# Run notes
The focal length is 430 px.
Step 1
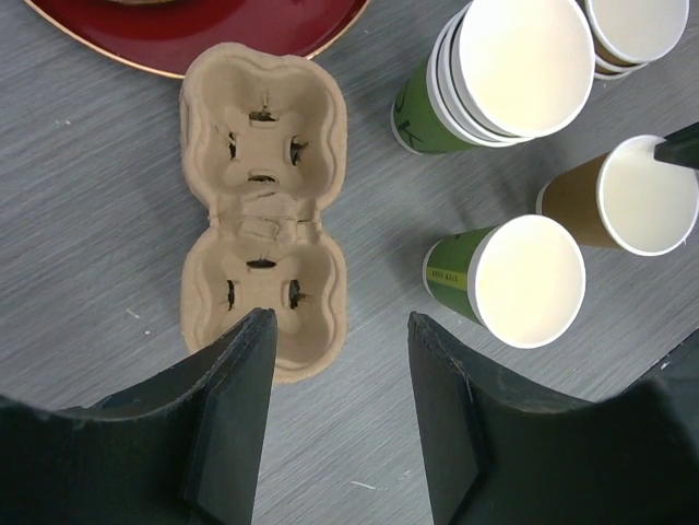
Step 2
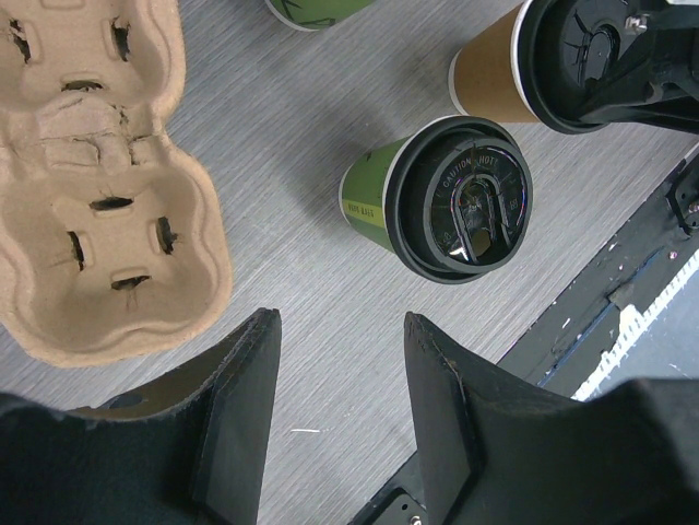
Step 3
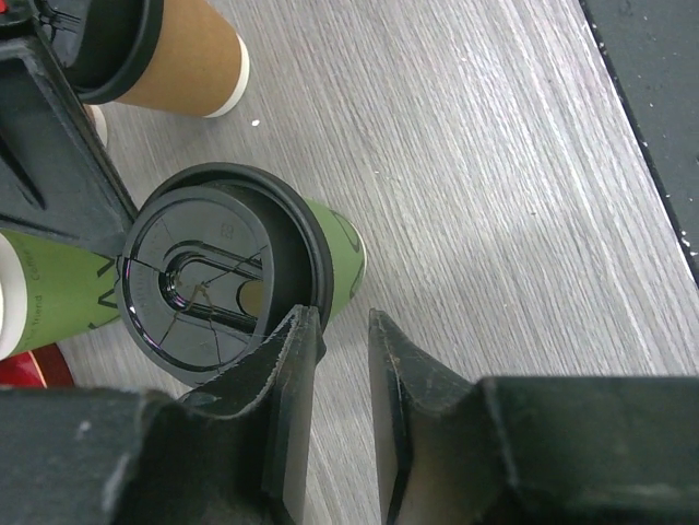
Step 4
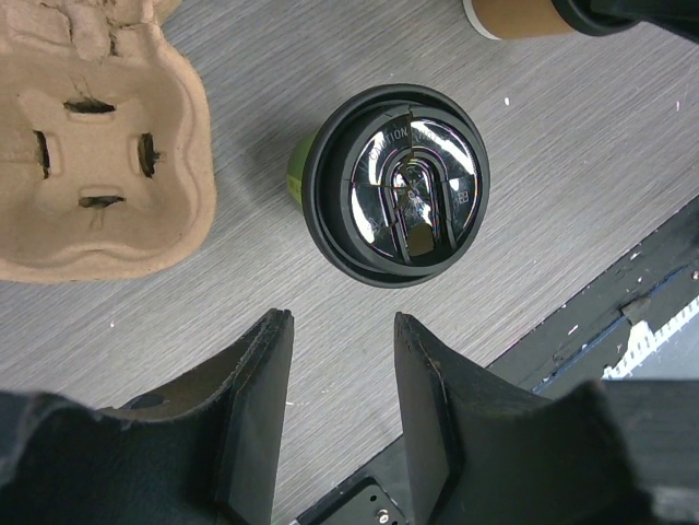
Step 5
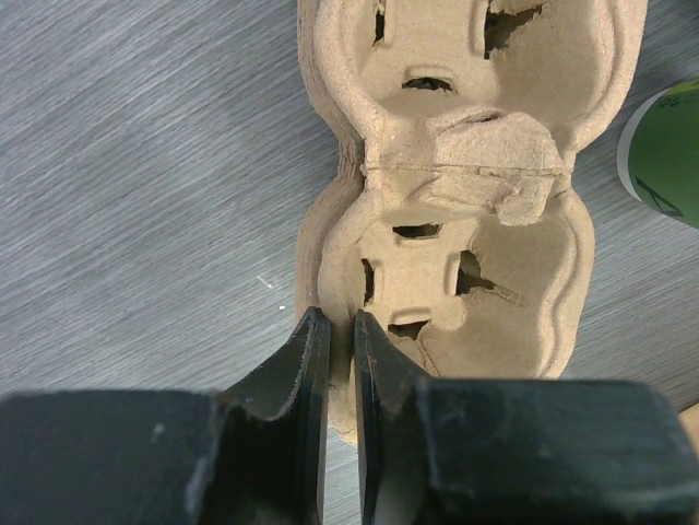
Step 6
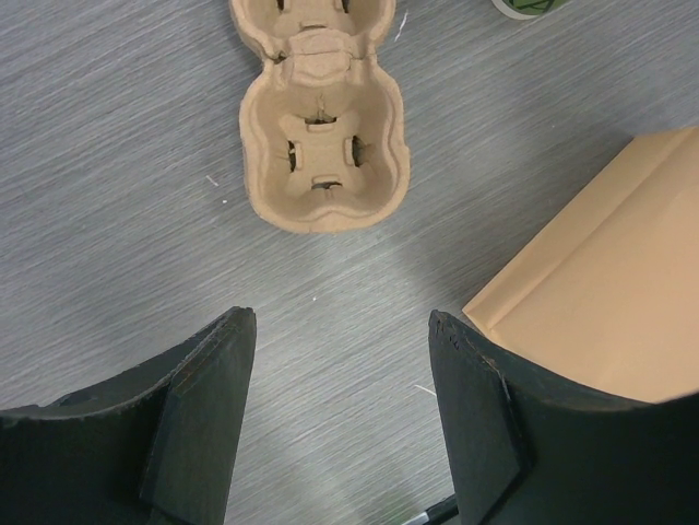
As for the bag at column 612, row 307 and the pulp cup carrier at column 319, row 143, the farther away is the pulp cup carrier.
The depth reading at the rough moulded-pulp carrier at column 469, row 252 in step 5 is 19.1 centimeters.
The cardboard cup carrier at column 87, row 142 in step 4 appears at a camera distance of 20.8 centimeters.
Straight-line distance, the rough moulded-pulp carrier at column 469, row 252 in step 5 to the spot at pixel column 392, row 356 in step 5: 10.4 centimeters.
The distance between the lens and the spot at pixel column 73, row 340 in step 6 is 32.4 centimeters.
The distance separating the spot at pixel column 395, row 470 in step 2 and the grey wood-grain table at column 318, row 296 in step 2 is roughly 18.4 centimeters.
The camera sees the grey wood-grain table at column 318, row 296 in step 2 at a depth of 32.9 centimeters.
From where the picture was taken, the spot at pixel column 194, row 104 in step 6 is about 31.4 centimeters away.
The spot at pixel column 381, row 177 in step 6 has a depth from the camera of 28.6 centimeters.
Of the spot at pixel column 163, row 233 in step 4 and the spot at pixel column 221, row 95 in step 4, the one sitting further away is the spot at pixel column 221, row 95 in step 4.
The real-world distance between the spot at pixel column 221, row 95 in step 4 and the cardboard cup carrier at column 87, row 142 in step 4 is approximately 8.0 centimeters.
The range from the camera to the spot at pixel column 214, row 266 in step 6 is 33.0 centimeters.
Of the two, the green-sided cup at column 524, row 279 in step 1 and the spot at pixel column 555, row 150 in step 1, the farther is the spot at pixel column 555, row 150 in step 1.
